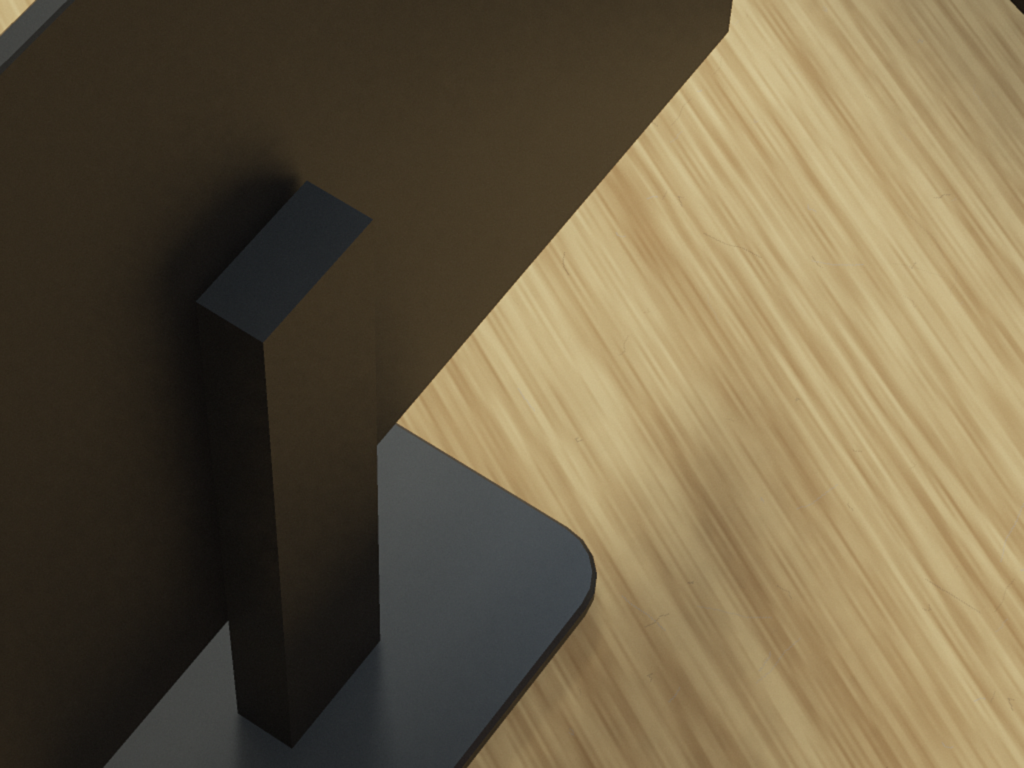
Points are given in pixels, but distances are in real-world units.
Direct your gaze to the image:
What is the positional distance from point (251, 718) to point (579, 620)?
13.1 cm

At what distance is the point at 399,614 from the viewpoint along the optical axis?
1.188 metres

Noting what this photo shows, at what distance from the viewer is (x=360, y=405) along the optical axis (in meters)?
1.030

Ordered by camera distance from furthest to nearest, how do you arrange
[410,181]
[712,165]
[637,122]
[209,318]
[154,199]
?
1. [712,165]
2. [637,122]
3. [410,181]
4. [209,318]
5. [154,199]

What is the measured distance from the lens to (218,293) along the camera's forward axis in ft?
3.080

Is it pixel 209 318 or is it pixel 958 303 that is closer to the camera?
pixel 209 318

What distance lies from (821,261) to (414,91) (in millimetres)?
332

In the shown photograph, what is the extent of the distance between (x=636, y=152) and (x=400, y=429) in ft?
0.569

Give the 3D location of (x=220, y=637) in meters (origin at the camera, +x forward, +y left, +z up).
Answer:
(1.181, 0.109, -0.095)

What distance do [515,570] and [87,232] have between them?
0.381 metres

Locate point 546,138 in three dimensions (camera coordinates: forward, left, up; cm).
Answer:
(113.6, -1.2, 8.8)

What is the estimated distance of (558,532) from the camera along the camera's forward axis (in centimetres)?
121.0

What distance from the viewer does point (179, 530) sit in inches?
40.34

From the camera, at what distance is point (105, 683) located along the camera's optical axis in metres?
1.038

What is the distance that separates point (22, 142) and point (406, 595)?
429mm

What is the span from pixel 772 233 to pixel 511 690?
24.3cm

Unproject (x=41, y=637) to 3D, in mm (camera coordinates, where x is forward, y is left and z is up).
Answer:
(972, 145, -78)

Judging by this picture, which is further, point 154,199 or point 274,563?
point 274,563

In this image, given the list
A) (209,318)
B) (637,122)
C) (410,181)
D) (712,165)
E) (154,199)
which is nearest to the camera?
(154,199)

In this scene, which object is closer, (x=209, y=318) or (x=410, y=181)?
(x=209, y=318)

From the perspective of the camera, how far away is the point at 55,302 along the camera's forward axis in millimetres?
860

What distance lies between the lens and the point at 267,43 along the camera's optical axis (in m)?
0.891

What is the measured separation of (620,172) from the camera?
51.78 inches
